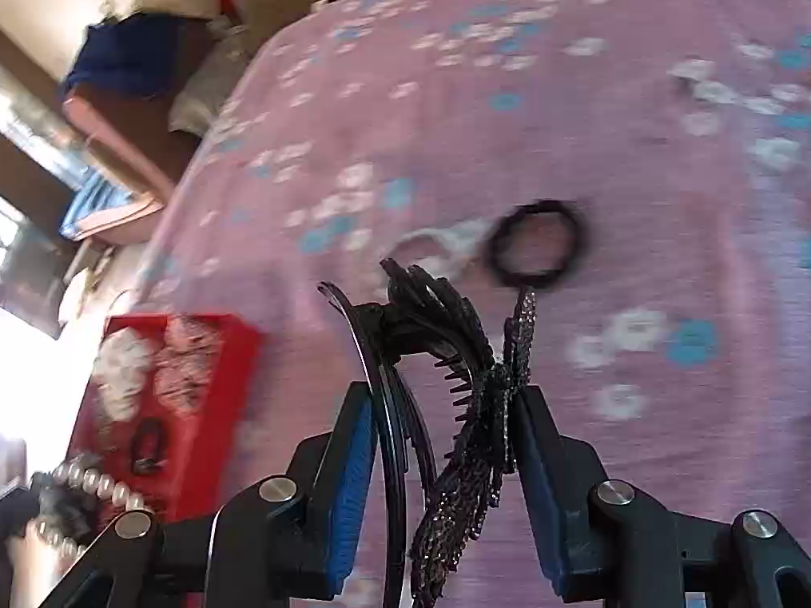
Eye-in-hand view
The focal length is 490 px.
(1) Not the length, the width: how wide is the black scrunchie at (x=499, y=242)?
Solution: around 5.8 centimeters
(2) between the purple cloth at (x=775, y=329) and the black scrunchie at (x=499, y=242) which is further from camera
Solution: the black scrunchie
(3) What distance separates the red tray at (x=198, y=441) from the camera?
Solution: around 28.1 centimeters
